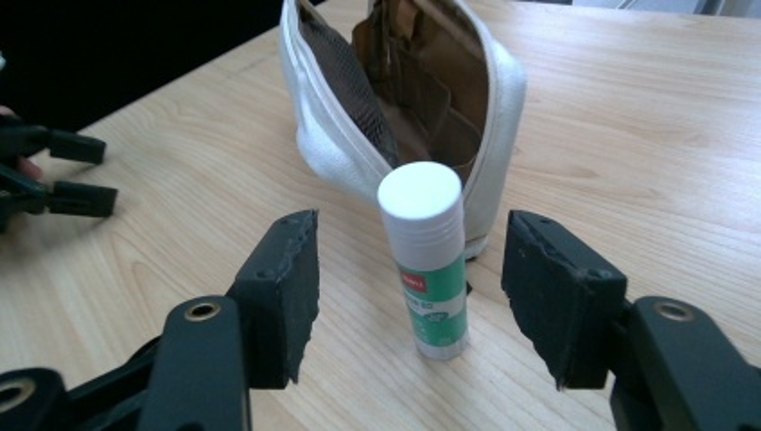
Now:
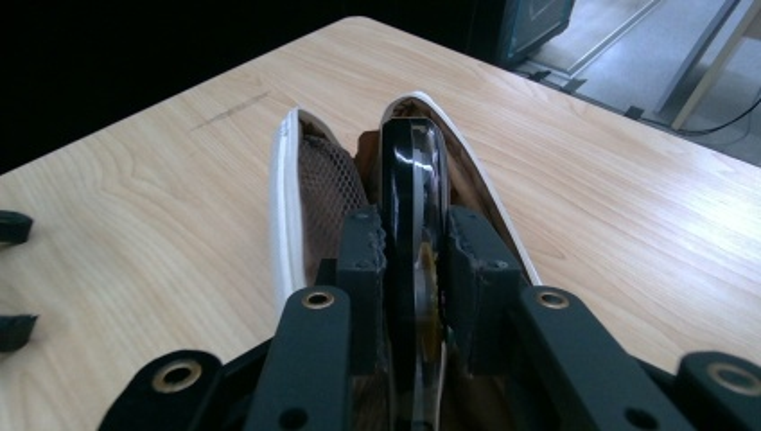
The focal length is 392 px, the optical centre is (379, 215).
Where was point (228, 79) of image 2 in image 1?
[249, 47]
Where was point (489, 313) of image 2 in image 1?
on the gripper
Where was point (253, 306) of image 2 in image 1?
[280, 169]
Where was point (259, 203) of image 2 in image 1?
[280, 112]
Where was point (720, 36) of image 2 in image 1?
out of view
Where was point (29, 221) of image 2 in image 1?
[103, 144]
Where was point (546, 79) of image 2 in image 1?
hidden
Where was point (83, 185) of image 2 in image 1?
[141, 126]
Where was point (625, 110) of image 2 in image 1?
hidden
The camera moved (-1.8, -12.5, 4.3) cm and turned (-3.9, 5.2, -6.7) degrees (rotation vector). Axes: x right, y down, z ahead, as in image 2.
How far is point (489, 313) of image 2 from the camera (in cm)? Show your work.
Match in image 1: it moves with the camera, so can't triangulate
Depth by eye ≈ 7.7 cm
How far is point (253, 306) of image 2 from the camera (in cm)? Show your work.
Match in image 1: (280, 169)
Lens distortion: small
Without the rotation = (280, 169) rotated by (3.9, -5.2, 6.7) degrees = (248, 126)
Disparity in y = 126 − 306 = -180 px
Pixels from centre = 126 − 215 = -89 px
Depth = (focal length × move down − pixels from centre × move ahead) ÷ disparity = (392 × (-12.5) − (-89) × 4.3) ÷ (-180) = (-4900 − (-382.7)) ÷ (-180) = -4517.3 ÷ (-180) = 25.1 cm
